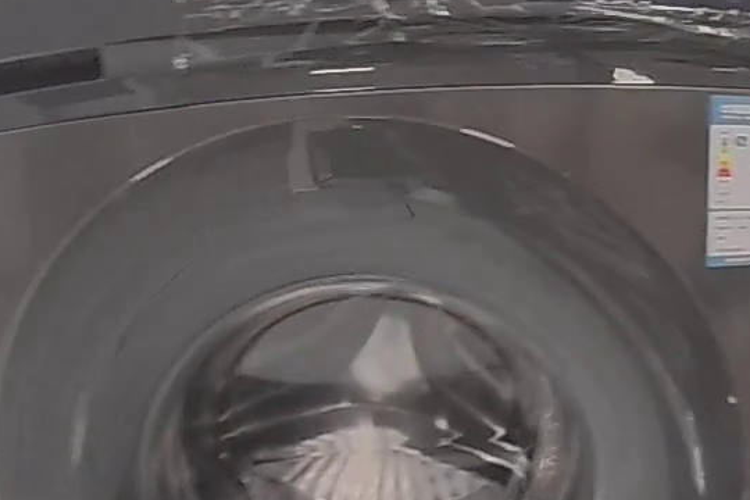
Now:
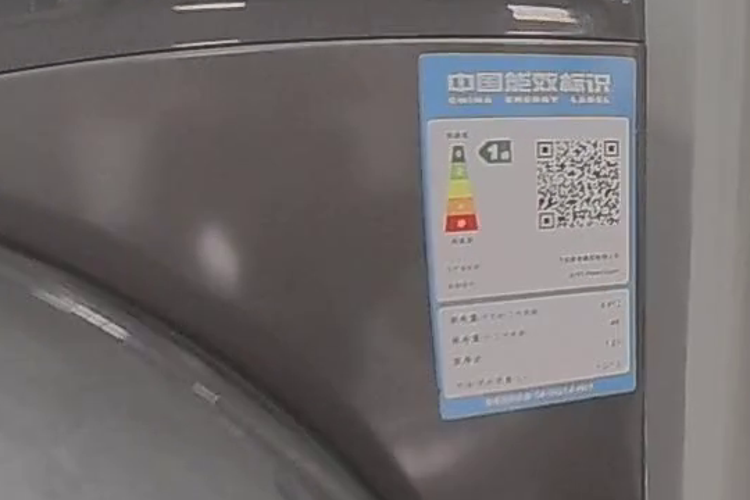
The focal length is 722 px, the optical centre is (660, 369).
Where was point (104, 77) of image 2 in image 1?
[576, 93]
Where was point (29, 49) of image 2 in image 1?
[540, 75]
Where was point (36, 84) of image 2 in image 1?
[543, 92]
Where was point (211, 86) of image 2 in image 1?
[623, 102]
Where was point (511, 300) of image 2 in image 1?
[743, 211]
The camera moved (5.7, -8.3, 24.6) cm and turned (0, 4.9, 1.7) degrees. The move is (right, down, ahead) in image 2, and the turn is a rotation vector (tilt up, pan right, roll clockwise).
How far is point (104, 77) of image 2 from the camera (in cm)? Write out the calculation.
In image 1: (576, 93)
Lens distortion: too large to triangulate
Estimated depth ≈ 15.2 cm
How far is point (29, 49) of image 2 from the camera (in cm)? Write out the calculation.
In image 1: (540, 75)
Lens distortion: too large to triangulate
Estimated depth ≈ 14.1 cm
